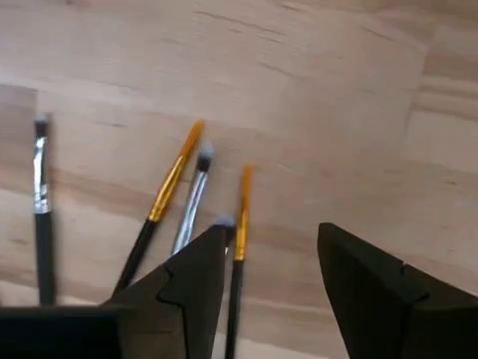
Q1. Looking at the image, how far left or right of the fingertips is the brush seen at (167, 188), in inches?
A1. Left: 1.7 inches

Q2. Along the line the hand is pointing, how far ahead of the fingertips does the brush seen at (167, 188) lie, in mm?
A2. Roughly 23 millimeters

